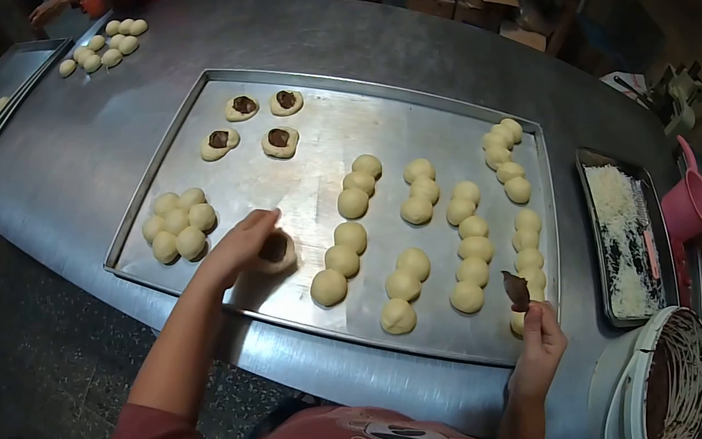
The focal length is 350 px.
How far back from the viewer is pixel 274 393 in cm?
120.0

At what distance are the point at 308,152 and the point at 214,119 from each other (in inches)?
7.72

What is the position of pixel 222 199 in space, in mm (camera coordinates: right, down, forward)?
(-198, -32, 514)

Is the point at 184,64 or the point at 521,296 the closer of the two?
the point at 521,296

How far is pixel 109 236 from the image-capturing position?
499 mm

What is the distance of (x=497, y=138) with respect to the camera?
577mm

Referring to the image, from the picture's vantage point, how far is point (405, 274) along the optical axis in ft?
1.494

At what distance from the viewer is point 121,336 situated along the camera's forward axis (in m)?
1.263

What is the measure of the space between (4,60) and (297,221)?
1.549 meters

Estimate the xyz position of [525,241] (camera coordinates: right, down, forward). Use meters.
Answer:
(0.270, 0.030, 0.483)

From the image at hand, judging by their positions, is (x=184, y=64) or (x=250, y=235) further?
(x=184, y=64)

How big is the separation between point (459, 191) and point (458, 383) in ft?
0.925

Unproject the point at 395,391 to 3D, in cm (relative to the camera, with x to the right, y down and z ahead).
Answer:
(6.4, 22.2, 41.1)

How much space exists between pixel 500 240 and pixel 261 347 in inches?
15.23

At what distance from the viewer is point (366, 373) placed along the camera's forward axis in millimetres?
422

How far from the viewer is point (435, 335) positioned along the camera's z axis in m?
0.442

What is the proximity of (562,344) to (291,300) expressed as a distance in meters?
0.339

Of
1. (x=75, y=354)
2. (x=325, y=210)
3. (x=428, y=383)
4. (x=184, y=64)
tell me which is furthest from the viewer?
(x=75, y=354)

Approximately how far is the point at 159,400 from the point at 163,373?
0.098ft

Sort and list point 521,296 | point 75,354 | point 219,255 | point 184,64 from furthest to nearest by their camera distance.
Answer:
point 75,354 → point 184,64 → point 219,255 → point 521,296

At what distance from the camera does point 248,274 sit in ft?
1.509

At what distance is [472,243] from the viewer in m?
0.480

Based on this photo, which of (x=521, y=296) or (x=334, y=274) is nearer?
(x=521, y=296)
